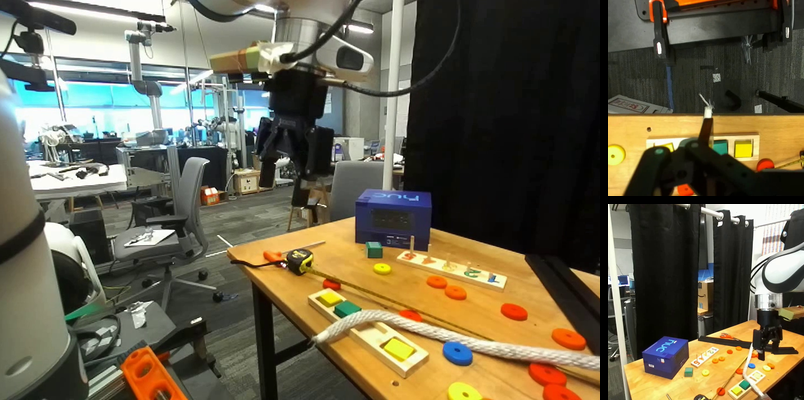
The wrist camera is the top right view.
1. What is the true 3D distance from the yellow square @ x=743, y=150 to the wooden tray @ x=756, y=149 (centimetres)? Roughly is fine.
3 cm
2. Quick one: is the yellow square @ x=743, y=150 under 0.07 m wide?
yep
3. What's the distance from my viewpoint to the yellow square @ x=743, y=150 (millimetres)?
390 mm
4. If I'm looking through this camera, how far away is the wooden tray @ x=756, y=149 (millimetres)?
398 mm
